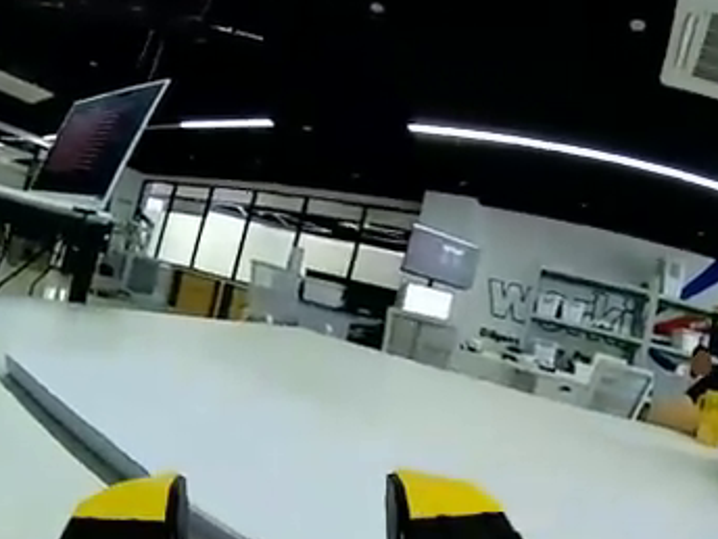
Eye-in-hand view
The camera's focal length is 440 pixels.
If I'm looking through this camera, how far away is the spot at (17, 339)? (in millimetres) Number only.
321
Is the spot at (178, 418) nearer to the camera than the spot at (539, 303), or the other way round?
spot at (178, 418)
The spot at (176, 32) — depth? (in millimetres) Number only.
659
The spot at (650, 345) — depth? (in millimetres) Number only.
4238
